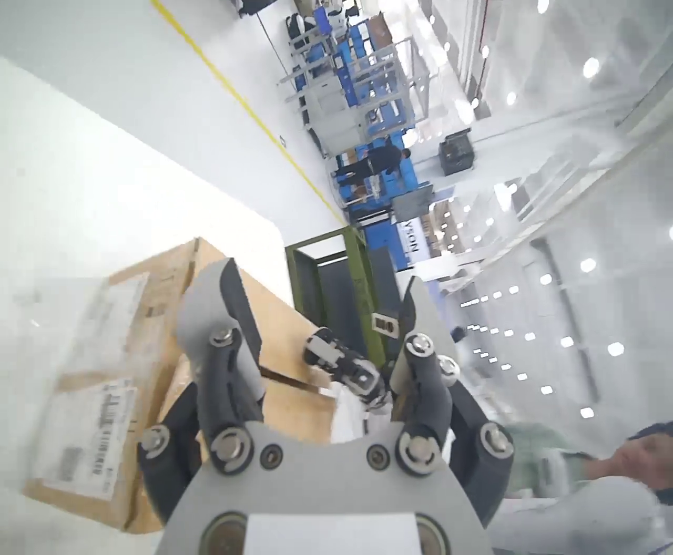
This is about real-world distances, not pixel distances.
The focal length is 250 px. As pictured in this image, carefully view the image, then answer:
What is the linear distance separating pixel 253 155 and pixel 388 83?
369.1 centimetres

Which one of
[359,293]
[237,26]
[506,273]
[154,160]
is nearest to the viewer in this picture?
[154,160]

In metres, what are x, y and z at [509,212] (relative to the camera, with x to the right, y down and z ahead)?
(4.494, -1.708, 6.034)

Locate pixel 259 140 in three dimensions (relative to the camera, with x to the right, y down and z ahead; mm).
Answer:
(-666, -1377, 2411)

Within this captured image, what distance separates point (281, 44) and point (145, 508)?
580.9cm

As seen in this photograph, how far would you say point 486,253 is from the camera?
6.269 metres

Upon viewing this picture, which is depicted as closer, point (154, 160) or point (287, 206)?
point (154, 160)

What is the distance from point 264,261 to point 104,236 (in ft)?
1.307

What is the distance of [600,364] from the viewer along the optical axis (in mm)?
4906

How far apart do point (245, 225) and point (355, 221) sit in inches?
221.38

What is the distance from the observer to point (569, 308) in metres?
5.653

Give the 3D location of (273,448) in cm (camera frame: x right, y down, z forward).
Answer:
(-1.3, 4.2, 6.1)

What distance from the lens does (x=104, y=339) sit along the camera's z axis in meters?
0.240

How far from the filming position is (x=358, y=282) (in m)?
1.114

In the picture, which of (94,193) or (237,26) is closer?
(94,193)

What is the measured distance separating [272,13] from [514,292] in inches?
307.08

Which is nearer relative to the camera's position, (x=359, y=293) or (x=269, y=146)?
(x=359, y=293)

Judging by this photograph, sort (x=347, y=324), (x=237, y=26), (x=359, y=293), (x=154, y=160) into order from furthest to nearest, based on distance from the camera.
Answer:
(x=237, y=26), (x=347, y=324), (x=359, y=293), (x=154, y=160)

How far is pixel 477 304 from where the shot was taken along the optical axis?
6.605 metres

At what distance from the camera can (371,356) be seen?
103.9cm

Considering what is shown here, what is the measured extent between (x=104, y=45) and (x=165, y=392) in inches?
67.01

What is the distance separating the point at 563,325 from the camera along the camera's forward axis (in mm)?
5645

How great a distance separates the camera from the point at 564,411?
5.432m
